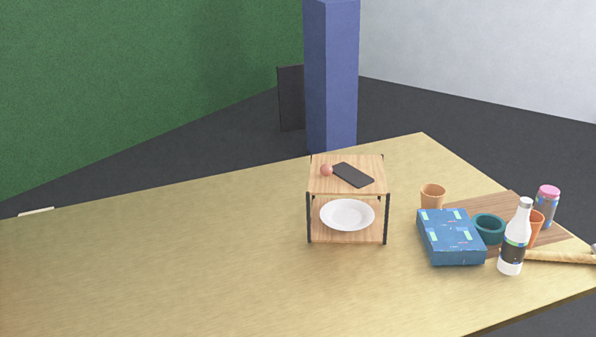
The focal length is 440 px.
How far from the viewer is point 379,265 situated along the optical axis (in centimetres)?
125.7

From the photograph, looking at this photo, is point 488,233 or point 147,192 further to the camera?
point 147,192

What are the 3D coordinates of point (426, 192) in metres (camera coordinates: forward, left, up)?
(1.471, -0.432, -0.082)

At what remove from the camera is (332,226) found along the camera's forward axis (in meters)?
1.387

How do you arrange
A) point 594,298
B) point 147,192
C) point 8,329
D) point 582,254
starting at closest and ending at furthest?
point 8,329, point 582,254, point 147,192, point 594,298

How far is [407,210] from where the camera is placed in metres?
1.485

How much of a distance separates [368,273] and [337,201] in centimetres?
33.7

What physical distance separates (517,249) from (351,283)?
0.451m

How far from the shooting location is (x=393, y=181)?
1647mm

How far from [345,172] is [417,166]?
511 mm

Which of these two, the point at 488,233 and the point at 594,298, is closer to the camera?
the point at 488,233

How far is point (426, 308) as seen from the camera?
1.115m

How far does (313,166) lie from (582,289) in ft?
2.660

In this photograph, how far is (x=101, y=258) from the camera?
133.4cm

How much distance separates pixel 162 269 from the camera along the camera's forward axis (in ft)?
4.200

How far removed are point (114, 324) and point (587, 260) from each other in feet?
4.221

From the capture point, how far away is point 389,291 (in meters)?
1.170

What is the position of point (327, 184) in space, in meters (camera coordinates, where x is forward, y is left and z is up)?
(1.303, -0.087, -0.047)

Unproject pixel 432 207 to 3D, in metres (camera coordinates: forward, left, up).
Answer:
(1.421, -0.438, -0.127)

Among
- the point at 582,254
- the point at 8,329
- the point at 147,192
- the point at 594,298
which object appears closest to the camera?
the point at 8,329

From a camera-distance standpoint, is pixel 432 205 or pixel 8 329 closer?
pixel 8 329

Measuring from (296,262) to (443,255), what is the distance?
42.1cm

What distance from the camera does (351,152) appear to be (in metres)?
1.858
